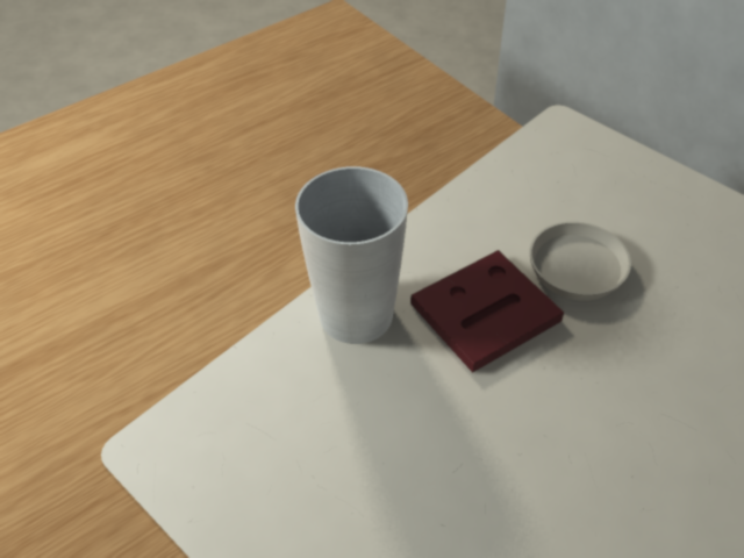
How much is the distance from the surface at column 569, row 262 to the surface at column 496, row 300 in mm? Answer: Around 85mm.
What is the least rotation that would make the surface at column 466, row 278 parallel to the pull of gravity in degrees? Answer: Around 90 deg.
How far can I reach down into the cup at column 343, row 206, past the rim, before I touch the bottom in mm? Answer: Around 118mm.
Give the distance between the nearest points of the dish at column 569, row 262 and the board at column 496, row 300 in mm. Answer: Around 8mm.
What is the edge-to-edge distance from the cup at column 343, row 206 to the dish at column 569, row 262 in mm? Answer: Around 122mm.
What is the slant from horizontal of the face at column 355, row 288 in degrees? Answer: Around 86 deg.
